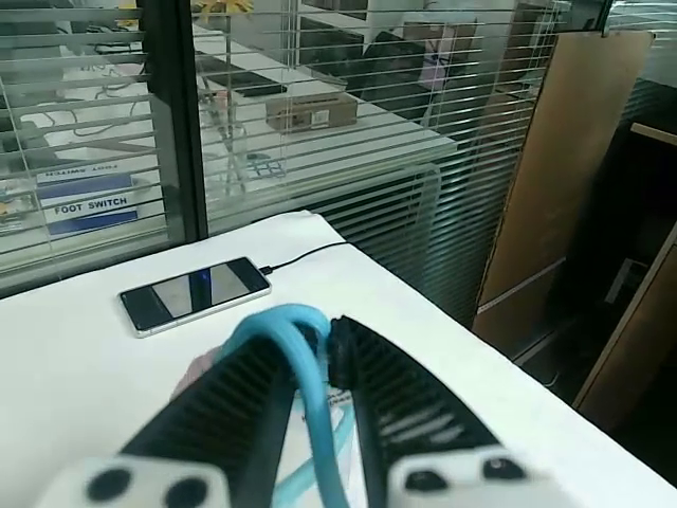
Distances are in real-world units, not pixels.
Q: What distance separates the spot at (565,205) from the spot at (295,145)?
A: approx 87.7 centimeters
Q: What distance separates the spot at (148,60) from the spot at (410,182)?
A: approx 54.3 centimeters
Q: What distance separates the spot at (465,35) from the spot at (582,55)?
A: approx 33.0 centimeters
